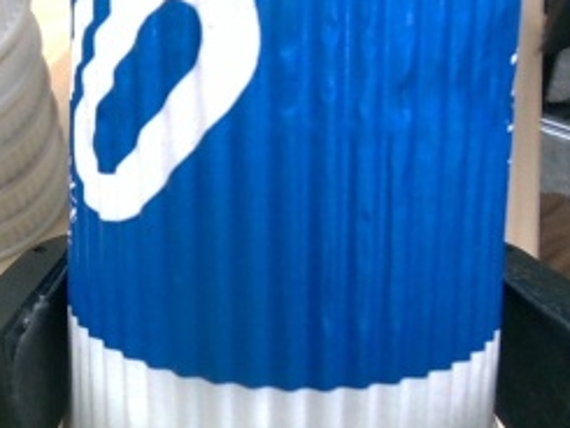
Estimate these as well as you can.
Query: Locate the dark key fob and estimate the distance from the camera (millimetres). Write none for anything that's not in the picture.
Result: none
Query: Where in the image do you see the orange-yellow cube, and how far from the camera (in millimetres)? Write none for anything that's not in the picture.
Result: none
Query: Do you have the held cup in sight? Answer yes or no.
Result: yes
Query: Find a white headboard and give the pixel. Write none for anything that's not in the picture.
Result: none
